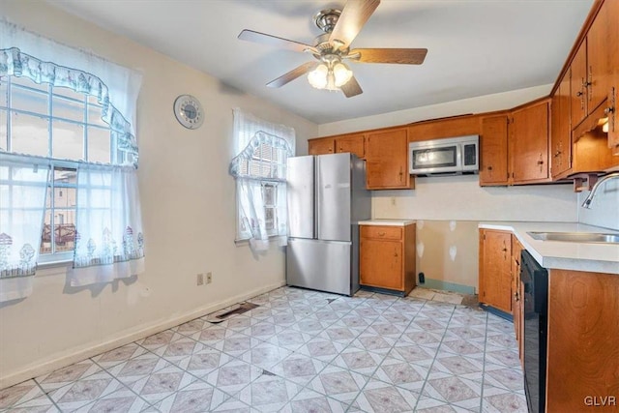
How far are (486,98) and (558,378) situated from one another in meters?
3.31

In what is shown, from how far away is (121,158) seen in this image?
227 cm

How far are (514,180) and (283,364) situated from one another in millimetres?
2957

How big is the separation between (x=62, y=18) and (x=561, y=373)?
344 centimetres

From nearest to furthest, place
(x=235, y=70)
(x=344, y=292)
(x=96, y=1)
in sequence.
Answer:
(x=96, y=1) → (x=235, y=70) → (x=344, y=292)

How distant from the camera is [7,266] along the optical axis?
1.71 metres

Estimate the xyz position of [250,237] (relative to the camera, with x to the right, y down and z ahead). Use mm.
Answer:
(-693, 360, 3361)

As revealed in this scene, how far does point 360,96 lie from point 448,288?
8.81ft

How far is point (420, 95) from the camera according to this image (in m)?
3.49

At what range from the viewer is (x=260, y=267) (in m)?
3.60

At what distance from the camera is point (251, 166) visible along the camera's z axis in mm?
3447

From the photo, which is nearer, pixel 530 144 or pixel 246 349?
pixel 246 349

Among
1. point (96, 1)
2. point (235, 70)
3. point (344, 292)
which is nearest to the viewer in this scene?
point (96, 1)

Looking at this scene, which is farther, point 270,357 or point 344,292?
point 344,292

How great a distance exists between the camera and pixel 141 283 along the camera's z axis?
2434 mm

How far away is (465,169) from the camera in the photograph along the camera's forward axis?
10.8ft

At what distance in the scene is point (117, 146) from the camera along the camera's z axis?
7.40 ft

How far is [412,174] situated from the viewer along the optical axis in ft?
12.4

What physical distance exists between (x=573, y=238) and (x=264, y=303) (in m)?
2.83

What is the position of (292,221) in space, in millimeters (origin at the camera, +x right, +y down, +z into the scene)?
(-229, 209, 3904)

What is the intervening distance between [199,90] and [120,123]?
94 centimetres

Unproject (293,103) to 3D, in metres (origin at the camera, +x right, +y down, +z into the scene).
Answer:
(-0.21, -1.36, 3.82)

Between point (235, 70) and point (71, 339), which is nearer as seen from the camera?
point (71, 339)
